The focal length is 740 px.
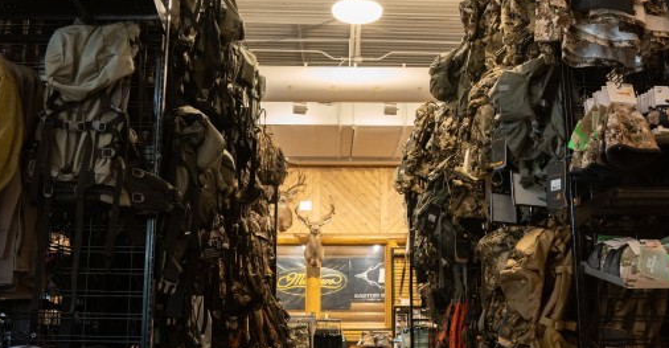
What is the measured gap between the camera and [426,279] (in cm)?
758

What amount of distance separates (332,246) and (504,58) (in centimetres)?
1107

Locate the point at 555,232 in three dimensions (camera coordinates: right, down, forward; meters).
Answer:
(1.07, 0.28, 3.59)

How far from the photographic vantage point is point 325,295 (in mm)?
15265

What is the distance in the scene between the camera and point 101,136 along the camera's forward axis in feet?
9.75

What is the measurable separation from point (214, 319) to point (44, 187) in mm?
2941

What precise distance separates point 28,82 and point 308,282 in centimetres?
1209

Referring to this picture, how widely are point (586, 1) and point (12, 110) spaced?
2261 mm

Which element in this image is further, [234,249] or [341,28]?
[341,28]

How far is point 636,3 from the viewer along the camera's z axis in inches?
114

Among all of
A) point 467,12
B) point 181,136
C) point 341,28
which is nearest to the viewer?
point 181,136

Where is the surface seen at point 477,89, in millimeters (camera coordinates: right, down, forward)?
(877, -518, 4513)

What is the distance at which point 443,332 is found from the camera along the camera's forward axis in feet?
19.3

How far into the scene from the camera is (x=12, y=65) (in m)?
2.99

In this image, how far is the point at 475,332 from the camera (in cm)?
525

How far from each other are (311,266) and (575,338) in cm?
1140

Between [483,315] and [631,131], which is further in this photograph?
[483,315]

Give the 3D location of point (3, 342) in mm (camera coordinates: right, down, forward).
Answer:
(-1460, 739, 3333)

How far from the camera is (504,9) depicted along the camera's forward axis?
14.4ft

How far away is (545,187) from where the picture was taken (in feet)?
11.5

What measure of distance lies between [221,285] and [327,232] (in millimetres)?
9271

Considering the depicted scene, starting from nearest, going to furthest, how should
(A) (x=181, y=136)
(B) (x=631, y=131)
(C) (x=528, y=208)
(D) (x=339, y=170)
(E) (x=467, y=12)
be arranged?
(B) (x=631, y=131)
(A) (x=181, y=136)
(C) (x=528, y=208)
(E) (x=467, y=12)
(D) (x=339, y=170)

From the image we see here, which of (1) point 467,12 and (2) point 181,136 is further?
(1) point 467,12
